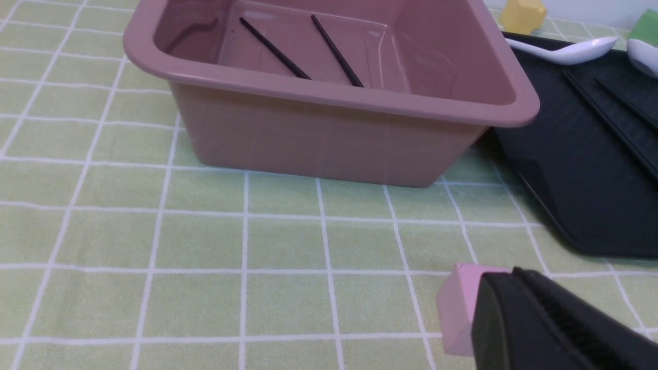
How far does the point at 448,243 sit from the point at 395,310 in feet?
0.217

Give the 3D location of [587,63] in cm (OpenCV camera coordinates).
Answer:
(28.6, -14.2, 52.2)

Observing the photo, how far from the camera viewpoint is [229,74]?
0.222m

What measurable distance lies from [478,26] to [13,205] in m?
0.308

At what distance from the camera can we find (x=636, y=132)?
1.437ft

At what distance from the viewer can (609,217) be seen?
0.338 metres

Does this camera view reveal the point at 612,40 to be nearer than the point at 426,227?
No

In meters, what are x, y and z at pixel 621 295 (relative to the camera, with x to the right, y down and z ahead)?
(0.184, 0.067, 0.295)

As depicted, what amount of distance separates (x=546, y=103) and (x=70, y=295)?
41.0 cm

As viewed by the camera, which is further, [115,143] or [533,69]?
[533,69]

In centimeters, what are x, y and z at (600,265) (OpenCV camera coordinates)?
(17.8, 5.0, 30.9)

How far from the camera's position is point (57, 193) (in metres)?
0.260

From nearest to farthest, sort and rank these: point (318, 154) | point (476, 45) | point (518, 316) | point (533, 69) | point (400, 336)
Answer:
point (518, 316)
point (400, 336)
point (318, 154)
point (476, 45)
point (533, 69)

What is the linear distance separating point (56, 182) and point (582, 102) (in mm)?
449

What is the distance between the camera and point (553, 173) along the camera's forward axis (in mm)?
359

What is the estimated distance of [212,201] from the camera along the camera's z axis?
0.278 m

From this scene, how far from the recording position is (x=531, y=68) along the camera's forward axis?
481 millimetres

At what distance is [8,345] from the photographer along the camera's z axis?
200mm

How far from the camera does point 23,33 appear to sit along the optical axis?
355 mm

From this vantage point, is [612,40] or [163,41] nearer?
[163,41]

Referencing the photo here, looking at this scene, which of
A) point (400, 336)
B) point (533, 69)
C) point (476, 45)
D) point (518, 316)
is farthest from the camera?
point (533, 69)

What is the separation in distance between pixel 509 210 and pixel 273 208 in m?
0.167

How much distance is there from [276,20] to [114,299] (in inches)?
12.48
